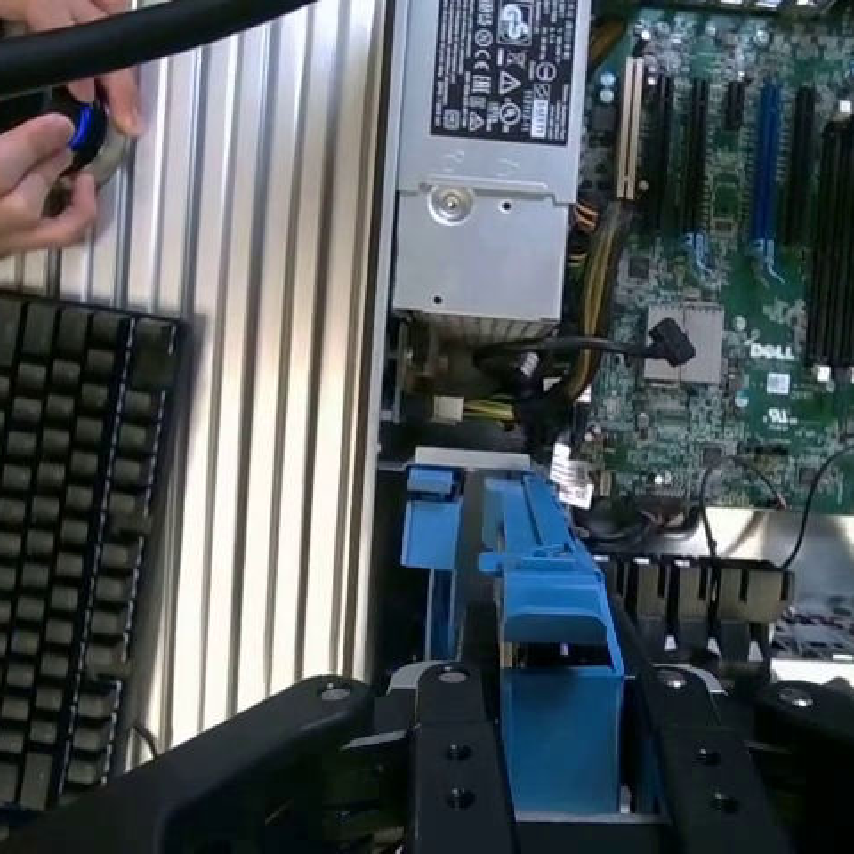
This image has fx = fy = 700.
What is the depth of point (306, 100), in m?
0.421
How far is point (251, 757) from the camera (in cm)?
8.7
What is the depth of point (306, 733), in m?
0.092
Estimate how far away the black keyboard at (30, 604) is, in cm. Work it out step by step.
Real span ≈ 29.0 cm
Opposite edges: (1, 804), (76, 304)
Span in pixels = sqrt((76 - 1)^2 + (804 - 304)^2) = 506 px
Distance = focal length * real span / span in pixels = 700 * 29.0 / 506 = 40.1 cm
